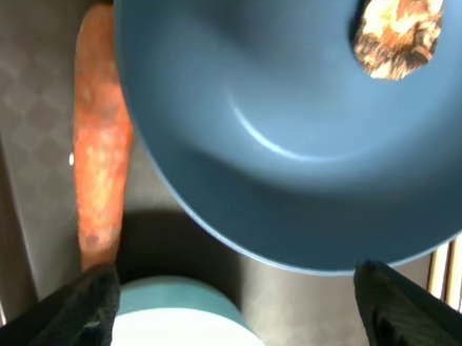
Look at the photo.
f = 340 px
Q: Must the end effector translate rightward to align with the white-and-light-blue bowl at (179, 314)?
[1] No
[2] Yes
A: 1
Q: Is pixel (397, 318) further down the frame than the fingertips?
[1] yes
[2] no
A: 1
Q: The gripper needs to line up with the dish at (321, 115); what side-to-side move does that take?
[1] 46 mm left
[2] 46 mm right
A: 2
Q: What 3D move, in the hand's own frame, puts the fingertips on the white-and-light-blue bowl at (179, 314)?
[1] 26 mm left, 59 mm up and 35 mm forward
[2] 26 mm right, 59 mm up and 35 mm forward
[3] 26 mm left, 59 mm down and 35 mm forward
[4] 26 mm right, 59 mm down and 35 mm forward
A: 3
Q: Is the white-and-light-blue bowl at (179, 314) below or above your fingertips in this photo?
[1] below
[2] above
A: 1
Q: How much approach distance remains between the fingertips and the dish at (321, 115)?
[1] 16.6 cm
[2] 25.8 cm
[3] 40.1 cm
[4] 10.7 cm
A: 4
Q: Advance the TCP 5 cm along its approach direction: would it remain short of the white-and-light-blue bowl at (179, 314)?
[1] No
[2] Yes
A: 1
